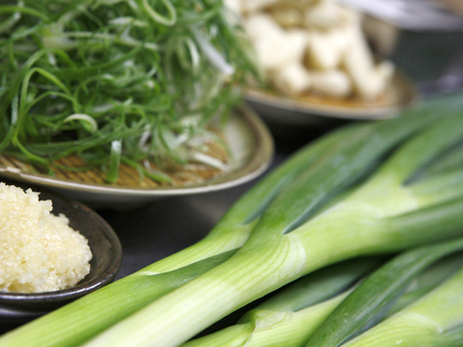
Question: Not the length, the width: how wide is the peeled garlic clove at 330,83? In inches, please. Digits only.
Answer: 0.7

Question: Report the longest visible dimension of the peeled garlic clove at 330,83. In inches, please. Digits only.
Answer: 1.1

